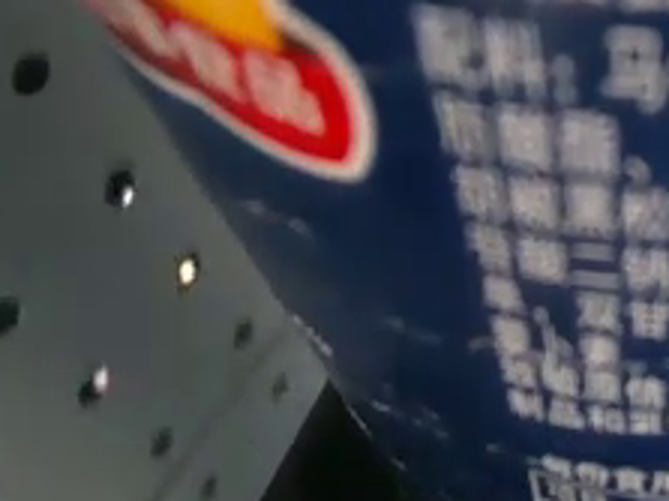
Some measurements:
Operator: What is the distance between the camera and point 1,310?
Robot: roughly 0.145 meters
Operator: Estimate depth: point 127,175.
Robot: roughly 0.153 meters
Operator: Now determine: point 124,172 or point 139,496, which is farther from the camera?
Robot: point 139,496
